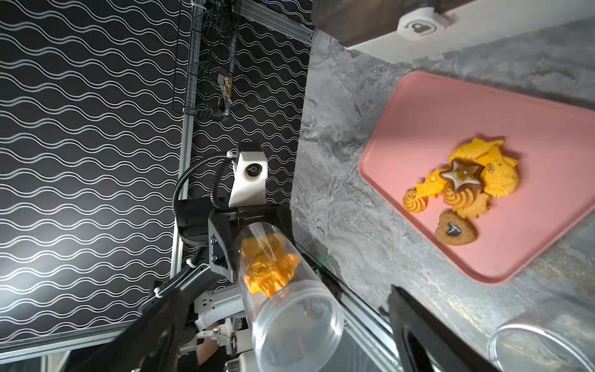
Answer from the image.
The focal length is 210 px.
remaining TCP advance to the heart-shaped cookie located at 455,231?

0.188m

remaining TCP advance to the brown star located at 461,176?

0.200m

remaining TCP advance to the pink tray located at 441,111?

0.304m

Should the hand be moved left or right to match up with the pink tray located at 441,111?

Right

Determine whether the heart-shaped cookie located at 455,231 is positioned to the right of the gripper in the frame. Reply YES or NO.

YES

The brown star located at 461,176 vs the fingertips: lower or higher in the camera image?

Higher

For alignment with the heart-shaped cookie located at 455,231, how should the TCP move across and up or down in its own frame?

Right 0.250m, down 0.114m

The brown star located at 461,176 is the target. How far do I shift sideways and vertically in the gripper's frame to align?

Right 0.238m, down 0.034m

